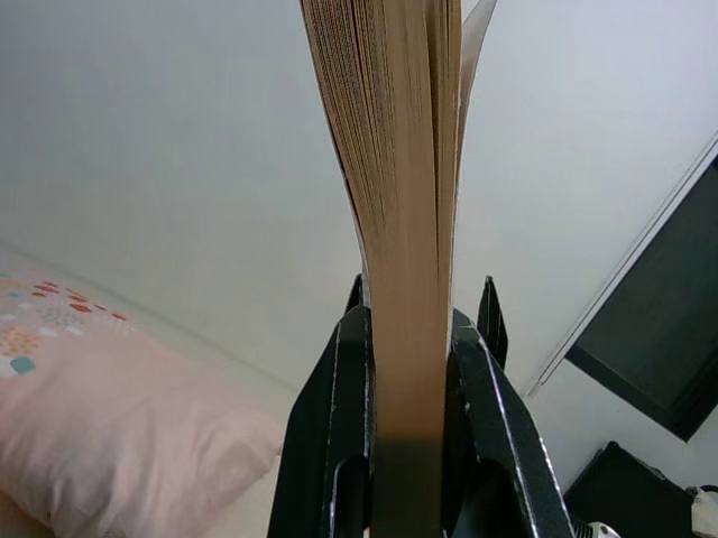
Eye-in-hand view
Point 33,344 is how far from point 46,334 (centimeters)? Approx. 3 cm
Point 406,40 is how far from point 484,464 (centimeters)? Approx. 6 cm
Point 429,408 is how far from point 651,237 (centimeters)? Approx. 150 cm
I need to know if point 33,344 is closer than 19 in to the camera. Nope
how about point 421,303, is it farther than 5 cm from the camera Yep
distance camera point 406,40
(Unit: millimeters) Approx. 69 mm
